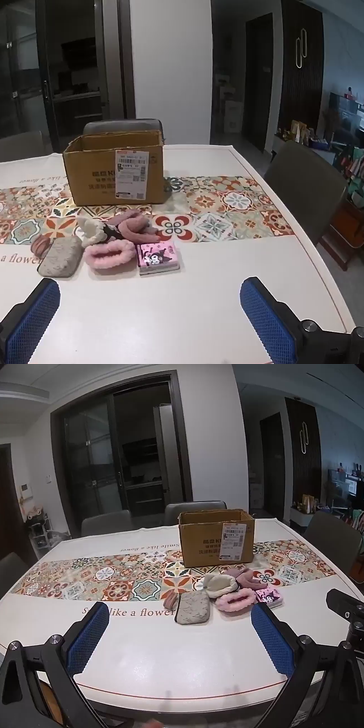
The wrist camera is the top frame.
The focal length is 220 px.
Do you know how wide the pink cartoon tissue pack @ (x=159, y=258) is? Roughly 2.7 inches.
Please identify which of the table @ (x=146, y=325) and the grey pouch @ (x=60, y=256) is nearest the camera. The table.
which one closer to camera, the pink cartoon tissue pack @ (x=159, y=258) or the open cardboard box @ (x=116, y=172)? The pink cartoon tissue pack.
What distance is the small brown-pink scrunchie @ (x=40, y=245) from the camera at? Roughly 16.4 inches.
